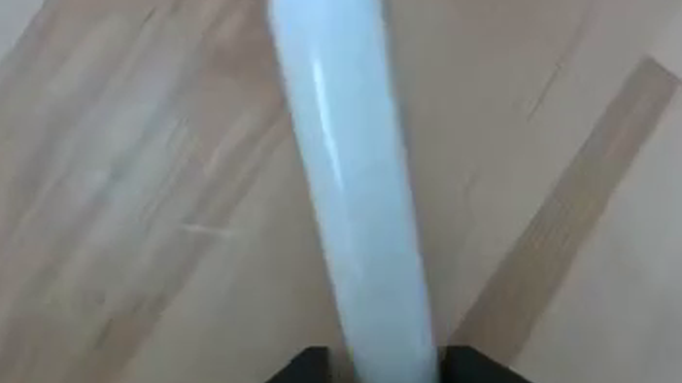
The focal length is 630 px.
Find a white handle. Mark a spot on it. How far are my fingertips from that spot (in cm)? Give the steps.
Where the fingertips would meet: at (387, 377), depth ≈ 11.0 cm
White handle: at (358, 280), depth ≈ 9.6 cm
Forward = object depth − fingertip depth = 9.6 − 11.0 = -1.4 cm
Right of the fingertips ≈ -0.6 cm
Down from the fingertips ≈ -1.7 cm
Total distance = √(forward² + right² + down²) = √((-1.4)² + (-0.6)² + (-1.7)²) = 2.3 cm
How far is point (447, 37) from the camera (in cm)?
10.3
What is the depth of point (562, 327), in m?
0.106
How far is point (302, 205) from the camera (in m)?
0.103
